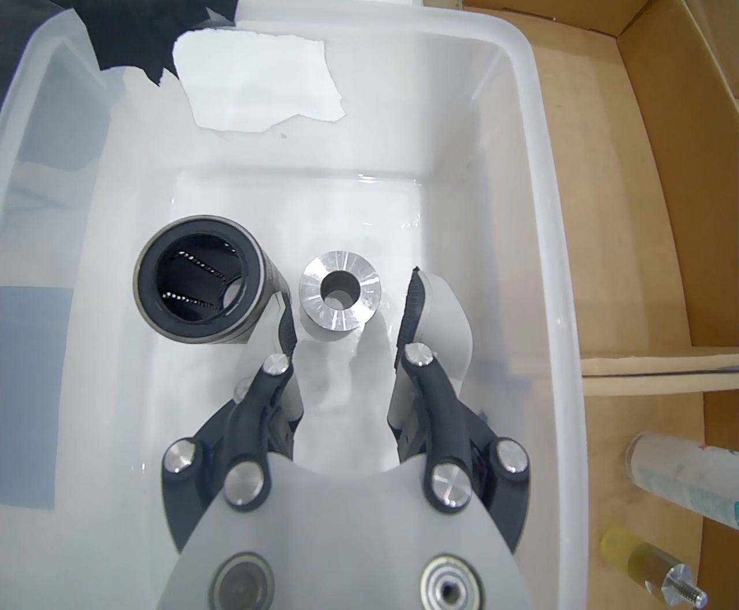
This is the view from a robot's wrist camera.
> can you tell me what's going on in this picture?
a two-fingered gripper is reaching into a translucent plastic bin that holds a shiny metal ring-shaped part and a larger hollow cylinder with a black inside, with cardboard compartments off to the right.
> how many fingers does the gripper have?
it has two fingers.
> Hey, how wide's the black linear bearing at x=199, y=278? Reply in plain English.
For the black linear bearing at x=199, y=278, the width is 54 mm.
